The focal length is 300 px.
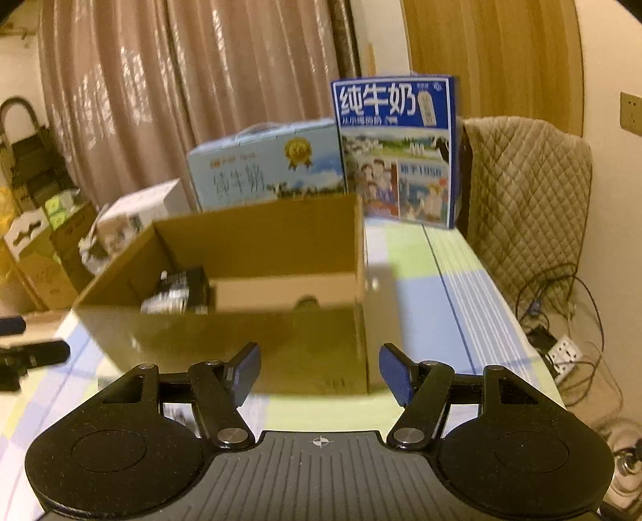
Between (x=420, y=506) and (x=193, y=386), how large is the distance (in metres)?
0.07

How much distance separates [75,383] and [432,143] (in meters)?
0.69

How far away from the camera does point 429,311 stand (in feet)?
1.20

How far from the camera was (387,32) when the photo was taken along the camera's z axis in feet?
1.76

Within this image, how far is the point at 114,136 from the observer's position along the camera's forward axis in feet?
4.06

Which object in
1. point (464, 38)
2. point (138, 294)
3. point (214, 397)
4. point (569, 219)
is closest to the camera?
point (214, 397)

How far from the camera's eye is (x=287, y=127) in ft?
1.64

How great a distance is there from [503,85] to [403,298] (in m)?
0.54

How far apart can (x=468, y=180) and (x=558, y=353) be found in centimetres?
43.7

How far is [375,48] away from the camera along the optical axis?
2.221ft

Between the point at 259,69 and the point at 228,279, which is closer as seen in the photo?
the point at 228,279

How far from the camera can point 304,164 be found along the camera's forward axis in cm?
49.6

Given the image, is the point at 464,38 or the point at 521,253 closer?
the point at 464,38

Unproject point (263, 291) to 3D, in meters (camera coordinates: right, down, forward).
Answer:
(-0.085, 0.022, 0.447)

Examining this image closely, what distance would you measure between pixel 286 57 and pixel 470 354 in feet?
4.46

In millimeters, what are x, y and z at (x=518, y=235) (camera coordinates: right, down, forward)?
(472, -101, 599)

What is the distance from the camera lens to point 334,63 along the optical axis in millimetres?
1058

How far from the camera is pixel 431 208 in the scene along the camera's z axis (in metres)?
0.51

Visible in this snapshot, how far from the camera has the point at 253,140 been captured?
18.36 inches

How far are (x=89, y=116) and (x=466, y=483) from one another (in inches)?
78.14

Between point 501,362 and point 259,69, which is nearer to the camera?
point 501,362

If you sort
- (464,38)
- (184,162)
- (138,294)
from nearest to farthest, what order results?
(138,294) → (464,38) → (184,162)

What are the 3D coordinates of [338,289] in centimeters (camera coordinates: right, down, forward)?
(2.6, 1.7, 42.8)
